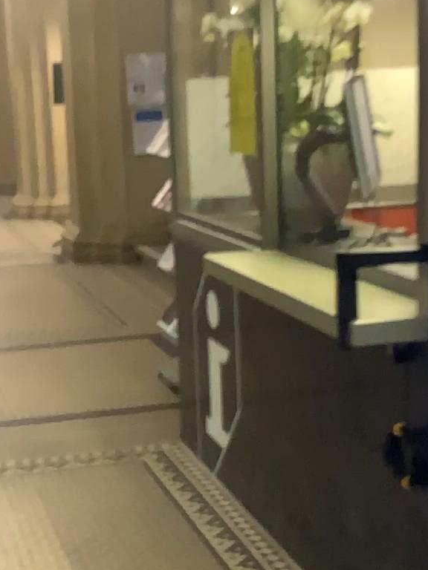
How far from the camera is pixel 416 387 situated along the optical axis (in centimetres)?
292

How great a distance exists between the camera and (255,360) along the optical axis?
4.19 meters

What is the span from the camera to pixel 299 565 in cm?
377

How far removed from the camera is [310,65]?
4.43 meters

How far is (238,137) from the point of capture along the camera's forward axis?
4161mm

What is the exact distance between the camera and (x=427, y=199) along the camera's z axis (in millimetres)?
2763

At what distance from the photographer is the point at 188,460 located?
193 inches
